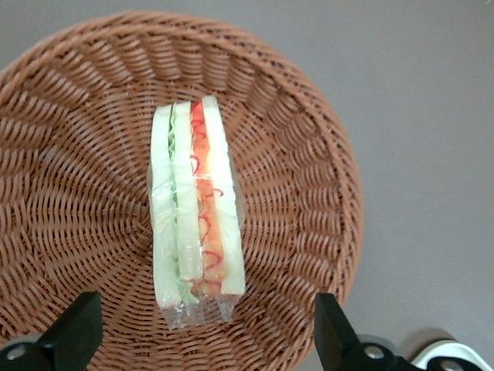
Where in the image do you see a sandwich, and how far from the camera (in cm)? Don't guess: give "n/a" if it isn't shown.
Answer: 195,204, 20.5 cm
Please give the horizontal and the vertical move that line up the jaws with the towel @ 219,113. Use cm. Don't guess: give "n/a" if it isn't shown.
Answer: n/a
